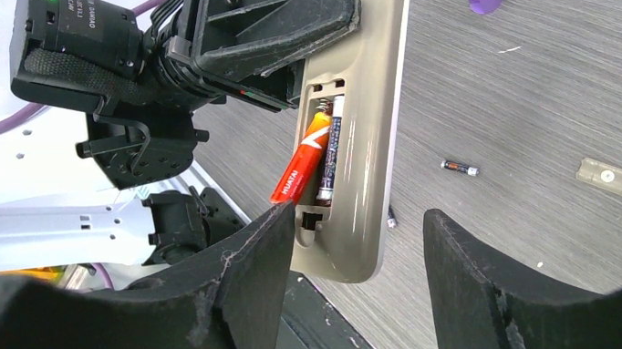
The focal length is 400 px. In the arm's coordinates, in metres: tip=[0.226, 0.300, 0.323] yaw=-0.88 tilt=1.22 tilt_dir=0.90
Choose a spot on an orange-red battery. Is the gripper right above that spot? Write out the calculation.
Orange-red battery: at (307, 155)
Spot straight below the gripper: (357, 214)
Gap right in the picture ≈ -0.018 m
Gap up in the picture ≈ 0.024 m
Picture right, in the arm's axes = (cos(yaw), sin(yaw)) = (cos(-0.88), sin(-0.88)) = (0.637, -0.771)
Picture up, in the arm's axes = (-sin(yaw), cos(yaw)) = (0.771, 0.637)
Move = gap right × picture right + gap up × picture up = -0.018 × (0.637, -0.771) + 0.024 × (0.771, 0.637) = (0.007, 0.029) m
Goal = tip + move = (0.226, 0.300) + (0.007, 0.029) = (0.233, 0.329) m
Length of the move = √(0.007² + 0.029²) = 0.030 m
Lined up (within 0.02 m)? 0.030 ≥ 0.02, so no
